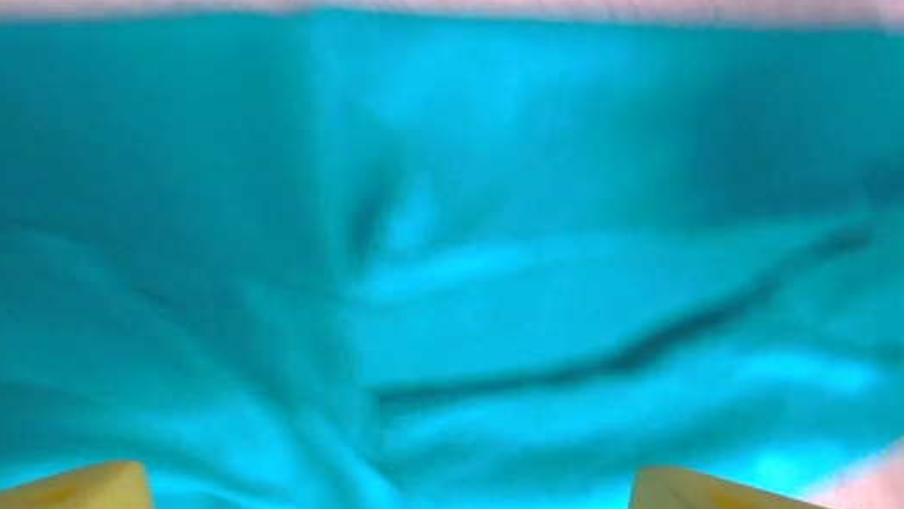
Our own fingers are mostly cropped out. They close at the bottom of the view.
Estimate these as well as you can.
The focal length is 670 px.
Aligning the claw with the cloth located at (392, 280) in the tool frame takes 0.1 cm to the right and 2.8 cm down.
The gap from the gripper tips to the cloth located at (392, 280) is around 11.5 cm.
